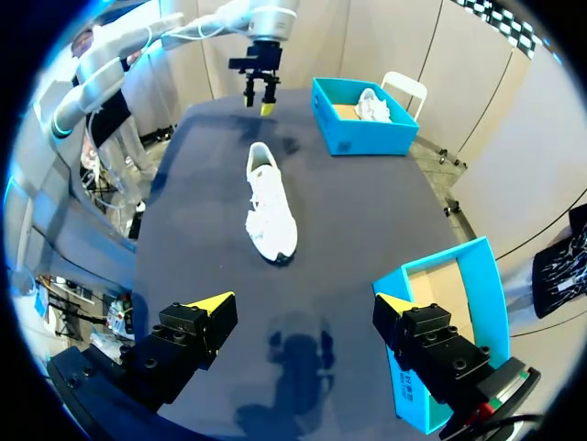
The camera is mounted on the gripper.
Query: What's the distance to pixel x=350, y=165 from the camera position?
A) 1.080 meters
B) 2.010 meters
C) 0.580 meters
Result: C) 0.580 meters
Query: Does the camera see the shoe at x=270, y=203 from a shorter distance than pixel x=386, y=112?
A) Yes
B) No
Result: A) Yes
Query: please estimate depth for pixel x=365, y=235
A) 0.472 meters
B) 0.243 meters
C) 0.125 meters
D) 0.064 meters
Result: A) 0.472 meters
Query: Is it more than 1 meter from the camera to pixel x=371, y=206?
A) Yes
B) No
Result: B) No
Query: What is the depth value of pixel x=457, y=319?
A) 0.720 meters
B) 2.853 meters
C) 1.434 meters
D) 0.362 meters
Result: D) 0.362 meters
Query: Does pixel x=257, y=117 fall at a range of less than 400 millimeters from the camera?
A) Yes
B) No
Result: B) No
